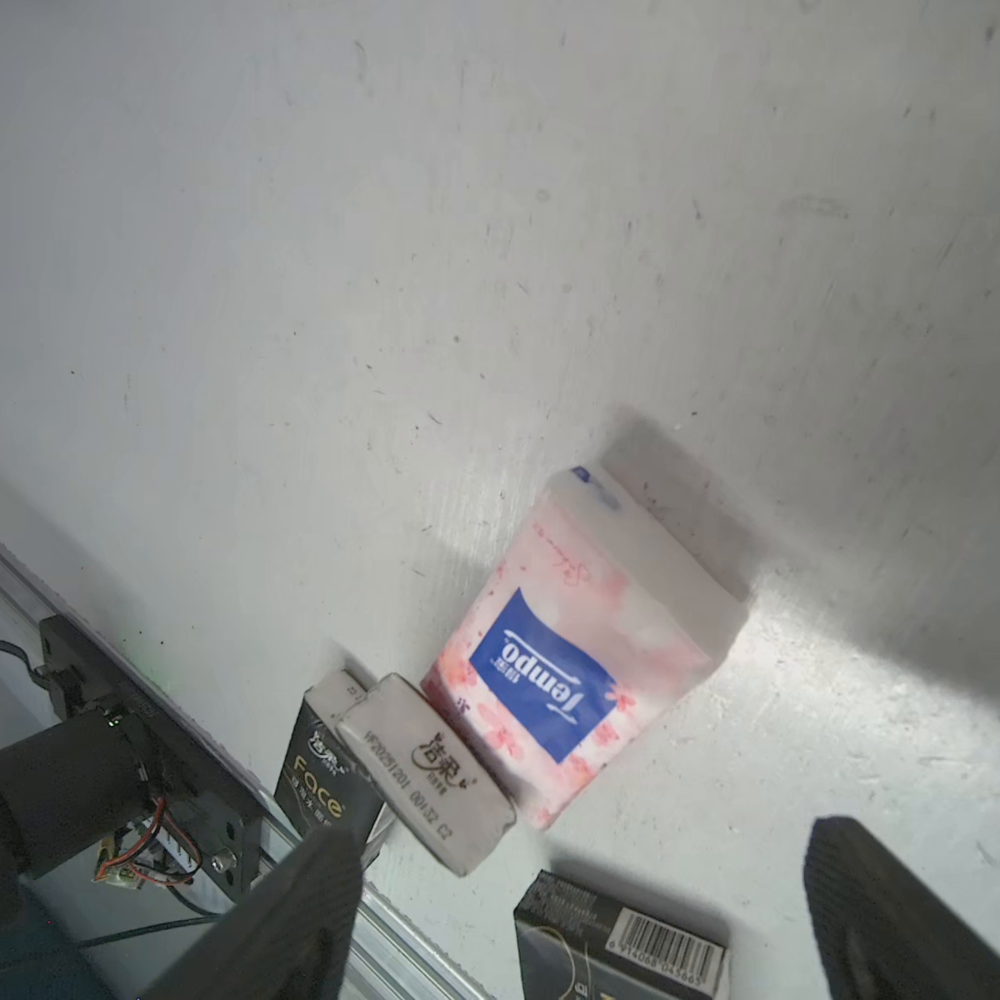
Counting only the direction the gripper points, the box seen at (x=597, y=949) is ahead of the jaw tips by 27 millimetres.
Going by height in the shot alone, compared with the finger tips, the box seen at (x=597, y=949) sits lower.
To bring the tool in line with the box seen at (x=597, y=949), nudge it right.
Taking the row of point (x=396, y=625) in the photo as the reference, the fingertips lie below it.
